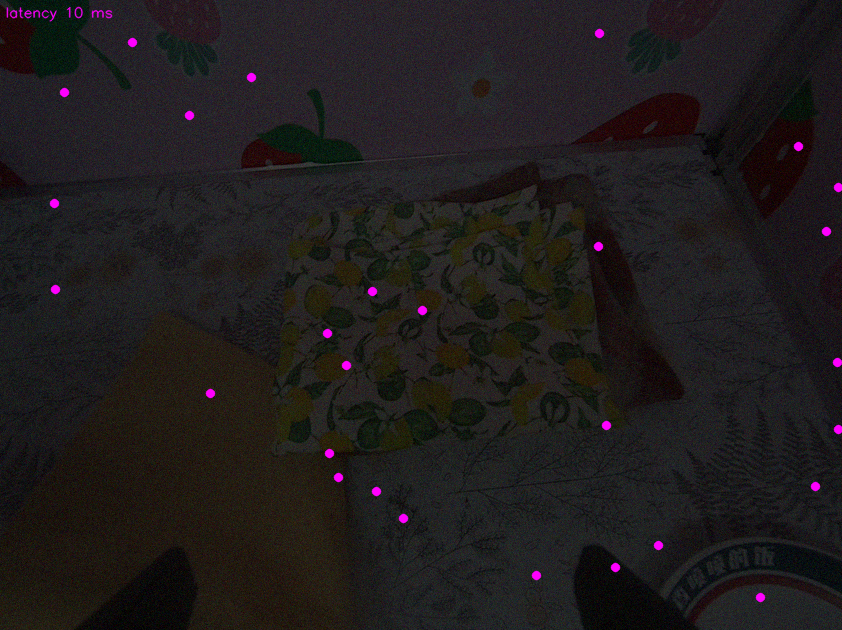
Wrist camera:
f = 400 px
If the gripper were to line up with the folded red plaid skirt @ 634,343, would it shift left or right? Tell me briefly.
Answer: Hmm, right.
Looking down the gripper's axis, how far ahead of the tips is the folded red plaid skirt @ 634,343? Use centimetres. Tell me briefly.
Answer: Roughly 21.2 centimeters.
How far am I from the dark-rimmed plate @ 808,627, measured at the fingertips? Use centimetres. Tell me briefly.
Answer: 31.0 centimeters away.
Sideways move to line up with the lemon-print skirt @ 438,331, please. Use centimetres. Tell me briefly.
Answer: Roughly 4.2 centimeters to the right.
